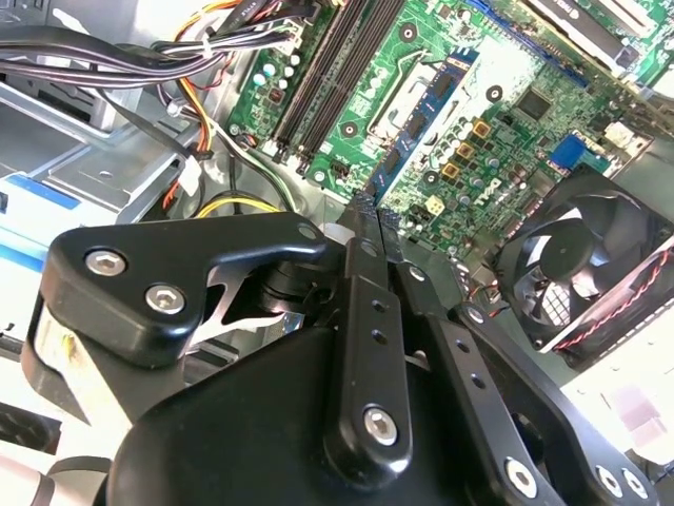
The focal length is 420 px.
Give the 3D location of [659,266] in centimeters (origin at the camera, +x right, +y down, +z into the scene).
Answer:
(15.2, 0.7, 19.4)

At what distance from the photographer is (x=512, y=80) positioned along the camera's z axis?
0.944ft

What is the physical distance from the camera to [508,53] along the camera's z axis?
0.279 metres

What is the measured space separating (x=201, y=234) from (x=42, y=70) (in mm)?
168

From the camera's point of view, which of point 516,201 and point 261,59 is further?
point 516,201

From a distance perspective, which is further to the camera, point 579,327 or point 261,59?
point 261,59

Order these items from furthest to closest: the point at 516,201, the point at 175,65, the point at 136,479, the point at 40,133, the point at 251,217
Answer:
the point at 516,201 → the point at 175,65 → the point at 40,133 → the point at 251,217 → the point at 136,479

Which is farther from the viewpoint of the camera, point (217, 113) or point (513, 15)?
point (217, 113)

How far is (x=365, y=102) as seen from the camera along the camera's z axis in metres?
0.297

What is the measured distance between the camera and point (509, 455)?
6.7cm

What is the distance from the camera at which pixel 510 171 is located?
32.2cm

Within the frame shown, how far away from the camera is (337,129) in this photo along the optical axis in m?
0.308

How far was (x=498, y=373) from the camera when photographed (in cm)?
10.3

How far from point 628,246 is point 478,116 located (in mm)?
137

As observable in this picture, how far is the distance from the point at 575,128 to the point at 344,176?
0.569ft

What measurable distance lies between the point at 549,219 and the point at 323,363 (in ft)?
0.829

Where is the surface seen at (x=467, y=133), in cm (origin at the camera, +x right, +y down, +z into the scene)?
(9.6, -8.5, 30.3)

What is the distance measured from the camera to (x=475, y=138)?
30.9 centimetres

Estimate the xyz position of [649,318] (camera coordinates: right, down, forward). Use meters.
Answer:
(0.154, 0.033, 0.203)

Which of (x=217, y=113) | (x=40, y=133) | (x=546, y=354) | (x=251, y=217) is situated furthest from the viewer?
(x=217, y=113)

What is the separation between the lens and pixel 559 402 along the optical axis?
93mm

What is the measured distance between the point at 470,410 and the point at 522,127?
28.4 cm

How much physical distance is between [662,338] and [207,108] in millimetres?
309
